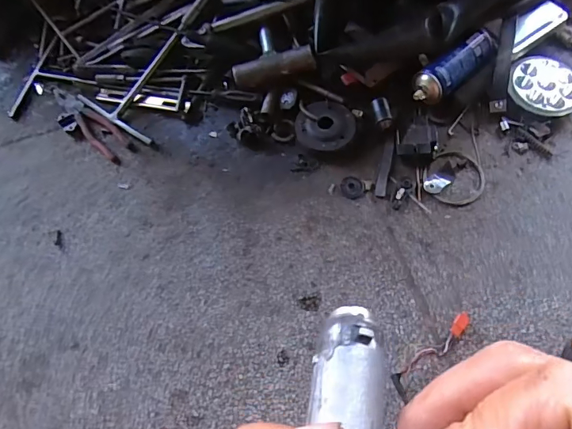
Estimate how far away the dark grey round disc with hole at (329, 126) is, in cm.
77.3
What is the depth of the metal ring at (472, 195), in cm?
74.7
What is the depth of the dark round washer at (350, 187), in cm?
74.0
